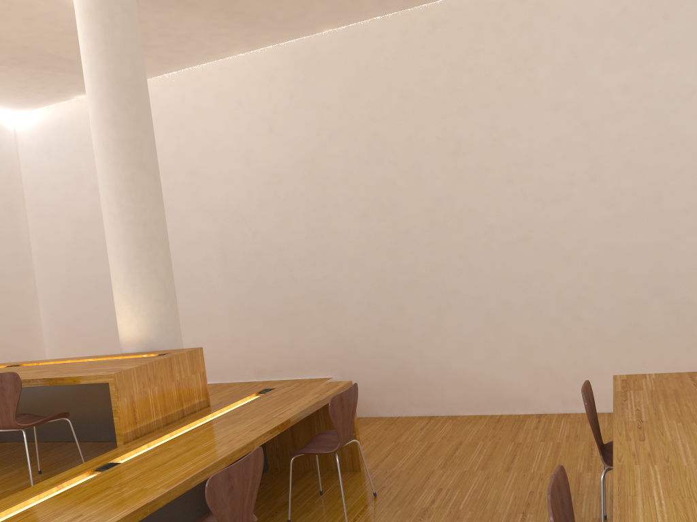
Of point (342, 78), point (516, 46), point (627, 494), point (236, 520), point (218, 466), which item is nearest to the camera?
point (627, 494)

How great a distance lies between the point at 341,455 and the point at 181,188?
331 cm

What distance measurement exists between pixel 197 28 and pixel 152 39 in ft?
1.49

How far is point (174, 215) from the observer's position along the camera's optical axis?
615 cm

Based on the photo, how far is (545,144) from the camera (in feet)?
15.3

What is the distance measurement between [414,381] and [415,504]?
1861mm

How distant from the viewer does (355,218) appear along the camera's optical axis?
211 inches

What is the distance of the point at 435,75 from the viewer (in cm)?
499

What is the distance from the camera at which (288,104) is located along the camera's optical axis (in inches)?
219

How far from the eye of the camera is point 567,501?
1828 mm

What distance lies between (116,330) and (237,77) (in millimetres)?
3006

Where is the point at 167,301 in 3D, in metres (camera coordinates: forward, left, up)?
(4.28, 1.29, -0.29)

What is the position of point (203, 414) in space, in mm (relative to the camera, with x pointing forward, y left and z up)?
(3647, 878, -931)

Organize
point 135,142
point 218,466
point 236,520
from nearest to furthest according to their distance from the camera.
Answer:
point 236,520 → point 218,466 → point 135,142

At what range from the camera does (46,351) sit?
6998 millimetres

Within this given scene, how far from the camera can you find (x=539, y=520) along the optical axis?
3000 millimetres

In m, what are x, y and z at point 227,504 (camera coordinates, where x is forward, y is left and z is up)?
(2.28, 0.46, -0.92)

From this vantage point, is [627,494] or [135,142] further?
[135,142]

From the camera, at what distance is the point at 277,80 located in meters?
5.59

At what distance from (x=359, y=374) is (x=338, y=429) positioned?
2.12m

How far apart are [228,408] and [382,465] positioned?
1.13 m

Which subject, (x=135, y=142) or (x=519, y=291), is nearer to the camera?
(x=135, y=142)

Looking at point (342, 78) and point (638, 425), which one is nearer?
point (638, 425)
